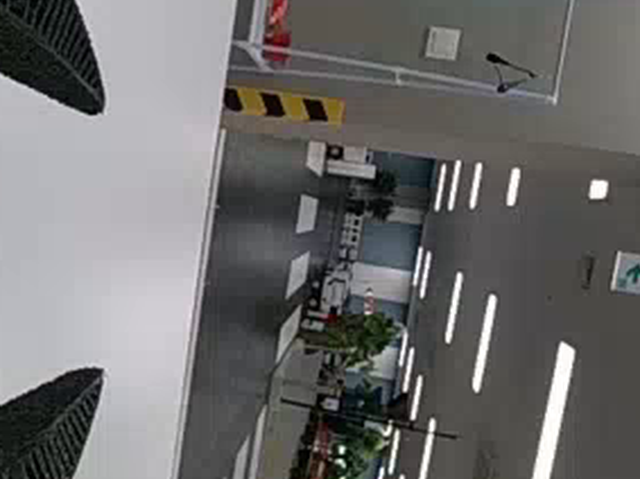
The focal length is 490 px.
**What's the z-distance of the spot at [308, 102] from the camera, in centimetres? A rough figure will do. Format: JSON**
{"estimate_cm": 208}

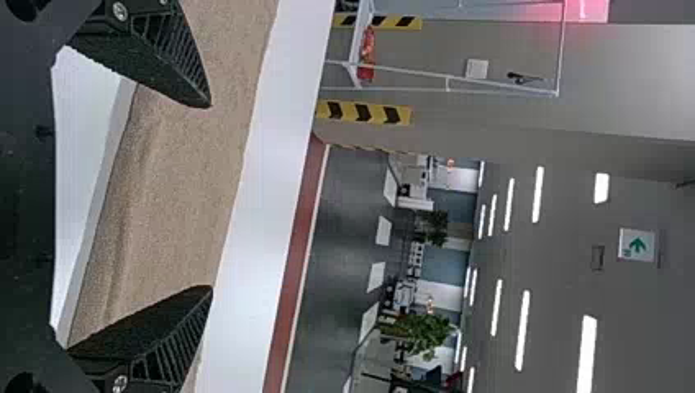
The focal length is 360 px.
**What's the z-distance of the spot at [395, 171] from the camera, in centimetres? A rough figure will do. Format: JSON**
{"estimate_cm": 769}

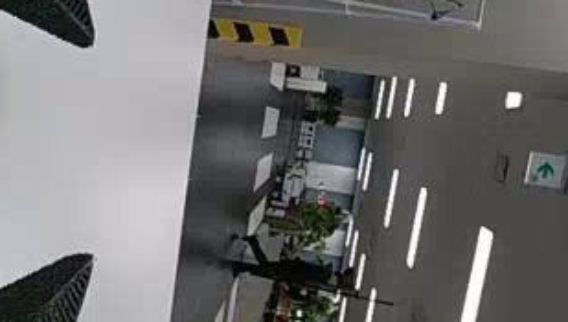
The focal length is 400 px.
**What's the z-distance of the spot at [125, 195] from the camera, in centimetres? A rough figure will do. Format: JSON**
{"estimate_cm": 39}

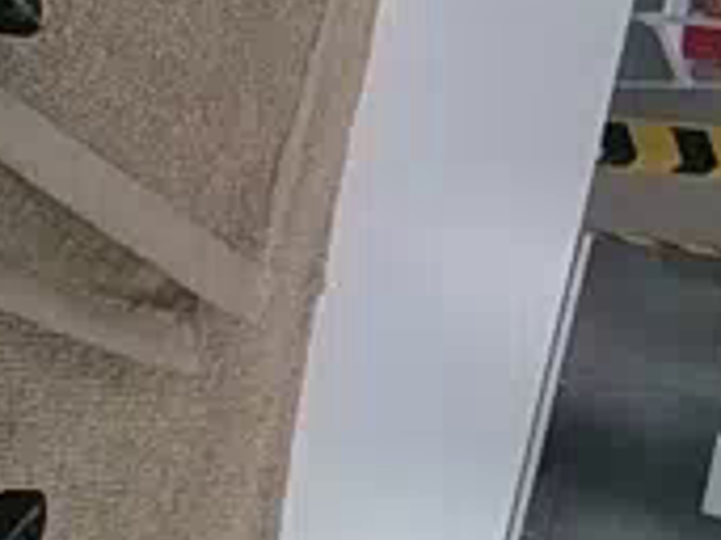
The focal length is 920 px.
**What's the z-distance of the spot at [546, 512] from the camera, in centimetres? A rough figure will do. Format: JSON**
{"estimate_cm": 332}

